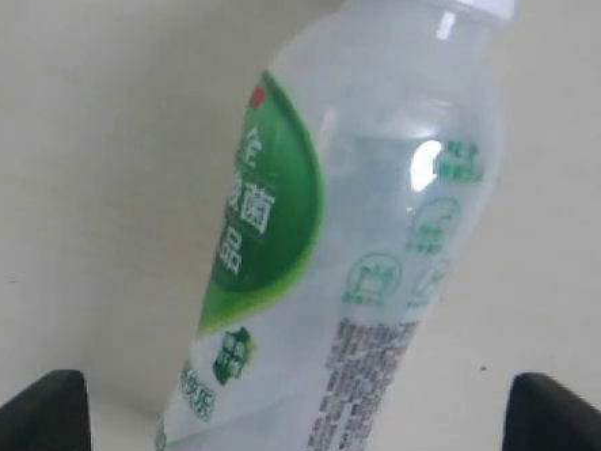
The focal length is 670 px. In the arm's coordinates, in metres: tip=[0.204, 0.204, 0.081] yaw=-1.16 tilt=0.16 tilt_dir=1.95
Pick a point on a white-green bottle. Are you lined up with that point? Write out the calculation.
White-green bottle: pixel (366, 275)
Going straight down, the gripper lands at: (323, 333)
Error right in the picture ~ 0.009 m
Error up in the picture ~ 0.015 m
Picture right, in the arm's axes = (cos(yaw), sin(yaw)) = (cos(-1.16), sin(-1.16)) = (0.399, -0.917)
Picture up, in the arm's axes = (-sin(yaw), cos(yaw)) = (0.917, 0.399)
Move = error right * picture right + error up * picture up = 0.009 * (0.399, -0.917) + 0.015 * (0.917, 0.399) = (0.017, -0.002) m
Goal = tip + move = (0.204, 0.204) + (0.017, -0.002) = (0.221, 0.202) m
Length of the move = sqrt(0.017**2 + (-0.002)**2) = 0.017 m
Lined up (within 0.02 m)? 0.017 < 0.02, so yes
